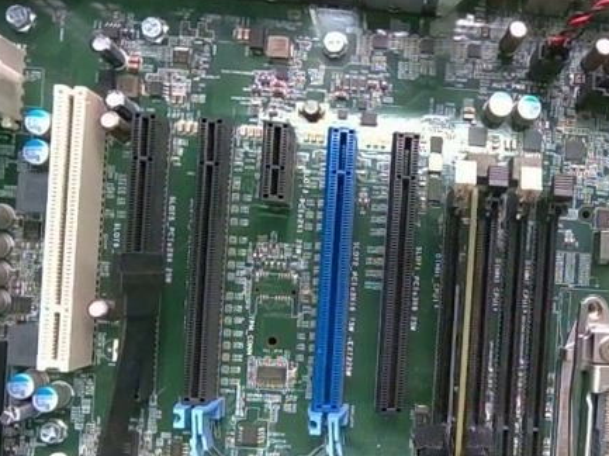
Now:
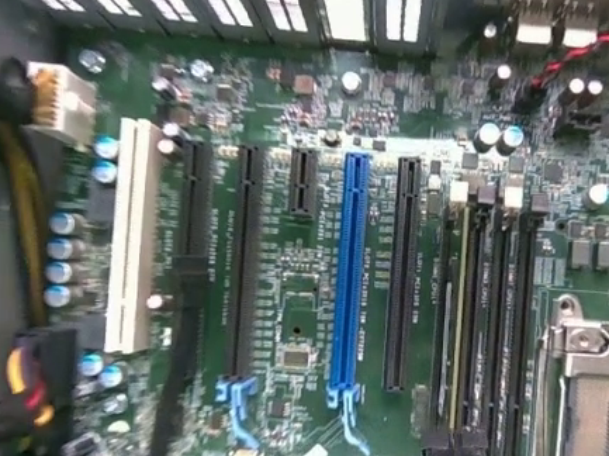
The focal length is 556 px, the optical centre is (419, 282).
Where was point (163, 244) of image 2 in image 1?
[110, 238]
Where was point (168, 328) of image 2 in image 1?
[115, 340]
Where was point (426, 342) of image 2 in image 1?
[427, 353]
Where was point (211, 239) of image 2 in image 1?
[168, 233]
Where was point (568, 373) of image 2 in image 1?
[596, 389]
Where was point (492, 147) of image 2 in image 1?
[504, 120]
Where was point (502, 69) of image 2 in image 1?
[516, 26]
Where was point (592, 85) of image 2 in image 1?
out of view
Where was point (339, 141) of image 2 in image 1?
[321, 114]
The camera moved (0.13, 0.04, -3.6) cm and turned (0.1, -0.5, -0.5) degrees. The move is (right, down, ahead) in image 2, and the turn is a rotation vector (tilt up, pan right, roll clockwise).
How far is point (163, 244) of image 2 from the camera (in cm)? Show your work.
Same point in image 1: (110, 238)
Lens distortion: small
With the camera's turn undone = (110, 238) rotated by (-0.1, 0.5, 0.5) degrees = (117, 237)
Shift in x = 117 - 163 = -46 px
Pixels from centre = 117 - 419 = -302 px
Depth = (focal length * move right - pixels from centre * move ahead) / shift = (556 * 0.13 - (-302) * (-3.6)) / (-46) = (72.28 - 1087.2) / (-46) = -1014.92 / (-46) = 22.1 cm
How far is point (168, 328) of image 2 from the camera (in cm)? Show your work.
Same point in image 1: (115, 340)
Lens distortion: small
With the camera's turn undone = (115, 340) rotated by (-0.1, 0.5, 0.5) degrees = (121, 338)
Shift in x = 121 - 168 = -47 px
Pixels from centre = 121 - 419 = -298 px
Depth = (focal length * move right - pixels from centre * move ahead) / shift = (556 * 0.13 - (-298) * (-3.6)) / (-47) = (72.28 - 1072.8) / (-47) = -1000.52 / (-47) = 21.3 cm
